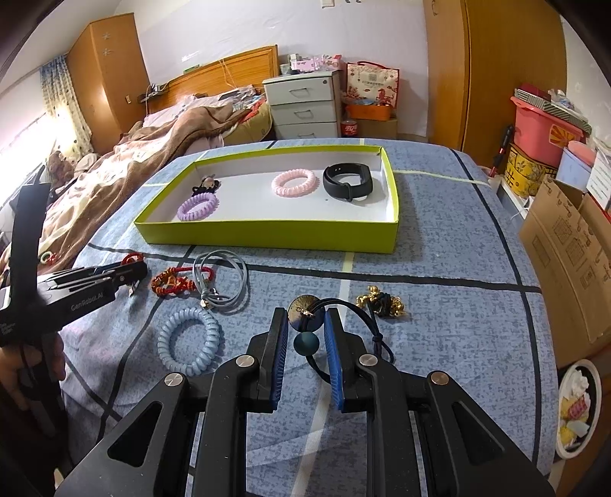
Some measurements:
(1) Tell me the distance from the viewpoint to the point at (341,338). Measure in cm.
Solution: I'd estimate 8.9 centimeters.
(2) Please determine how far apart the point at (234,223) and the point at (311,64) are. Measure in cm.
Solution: roughly 154.2 centimeters
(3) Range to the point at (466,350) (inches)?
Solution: Depth: 4.5 inches.
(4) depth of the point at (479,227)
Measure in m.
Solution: It's about 0.182 meters away.
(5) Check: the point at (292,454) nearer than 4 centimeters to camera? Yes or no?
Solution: No.
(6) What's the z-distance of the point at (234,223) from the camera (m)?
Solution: The camera is 0.184 meters from the point at (234,223).
